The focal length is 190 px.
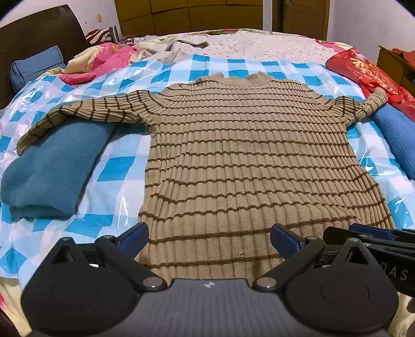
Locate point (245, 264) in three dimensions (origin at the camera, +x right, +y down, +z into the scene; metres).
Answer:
(0.037, 0.084, 0.178)

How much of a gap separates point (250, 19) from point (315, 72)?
189.3 cm

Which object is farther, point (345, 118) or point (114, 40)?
point (114, 40)

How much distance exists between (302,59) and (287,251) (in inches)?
30.53

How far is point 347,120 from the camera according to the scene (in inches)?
12.44

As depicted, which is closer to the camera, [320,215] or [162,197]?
[320,215]

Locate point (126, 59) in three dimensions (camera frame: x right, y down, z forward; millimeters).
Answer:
(-382, -558, 702)

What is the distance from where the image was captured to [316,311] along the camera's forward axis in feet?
0.132

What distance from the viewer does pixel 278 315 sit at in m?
0.043

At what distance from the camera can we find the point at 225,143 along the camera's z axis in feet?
0.968

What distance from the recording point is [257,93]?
1.316ft

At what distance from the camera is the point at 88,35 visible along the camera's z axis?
39.70 inches

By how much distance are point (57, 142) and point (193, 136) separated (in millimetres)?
235

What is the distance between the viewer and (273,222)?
0.195 m

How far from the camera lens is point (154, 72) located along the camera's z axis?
52.6cm

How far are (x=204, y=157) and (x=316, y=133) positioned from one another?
210mm

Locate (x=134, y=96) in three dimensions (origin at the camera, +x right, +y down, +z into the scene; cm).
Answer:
(-15.5, -17.3, 35.5)

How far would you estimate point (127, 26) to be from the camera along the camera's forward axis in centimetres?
160.9

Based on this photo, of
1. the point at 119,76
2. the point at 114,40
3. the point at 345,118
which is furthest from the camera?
the point at 114,40

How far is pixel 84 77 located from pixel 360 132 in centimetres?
97.8

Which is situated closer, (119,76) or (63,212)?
(63,212)

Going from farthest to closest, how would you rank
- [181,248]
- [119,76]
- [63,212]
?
[119,76] → [63,212] → [181,248]

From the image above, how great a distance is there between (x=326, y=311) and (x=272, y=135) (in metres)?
0.301
